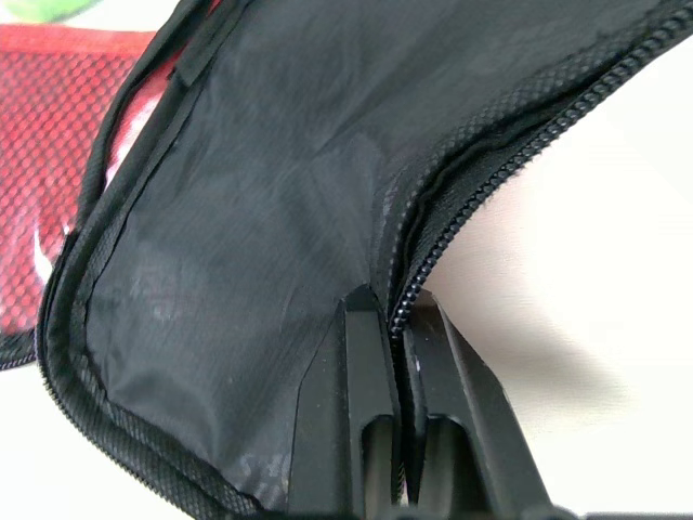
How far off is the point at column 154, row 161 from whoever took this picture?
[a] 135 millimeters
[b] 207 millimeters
a
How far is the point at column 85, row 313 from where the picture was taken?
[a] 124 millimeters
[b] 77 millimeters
a
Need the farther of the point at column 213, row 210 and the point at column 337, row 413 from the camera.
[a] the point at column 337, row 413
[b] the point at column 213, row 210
b
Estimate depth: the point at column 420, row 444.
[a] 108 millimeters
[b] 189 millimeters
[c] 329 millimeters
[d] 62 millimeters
d
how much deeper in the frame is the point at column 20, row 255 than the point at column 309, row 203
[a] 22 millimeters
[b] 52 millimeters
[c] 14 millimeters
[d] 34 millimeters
d
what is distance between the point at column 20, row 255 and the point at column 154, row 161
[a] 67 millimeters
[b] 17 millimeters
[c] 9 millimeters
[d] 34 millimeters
a
